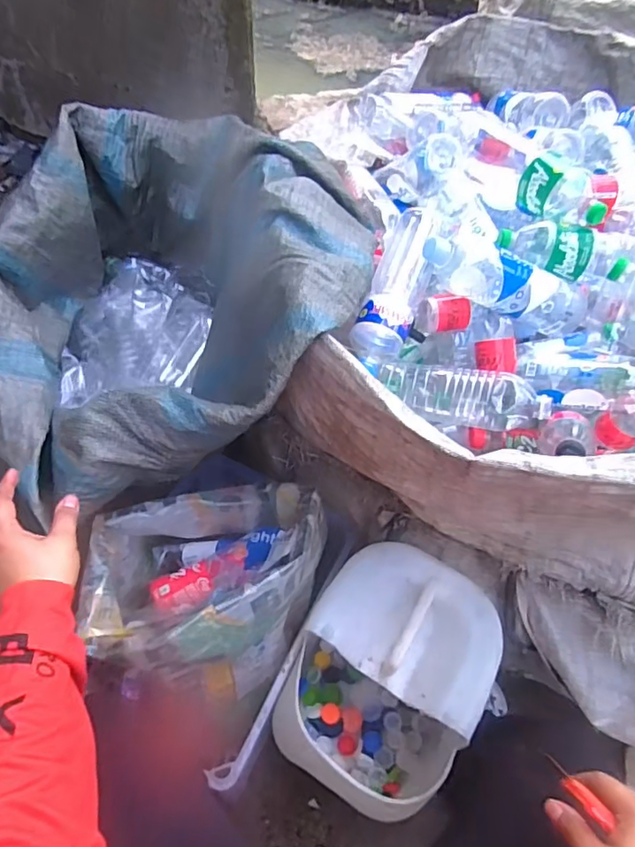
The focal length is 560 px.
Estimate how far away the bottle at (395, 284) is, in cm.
79.3
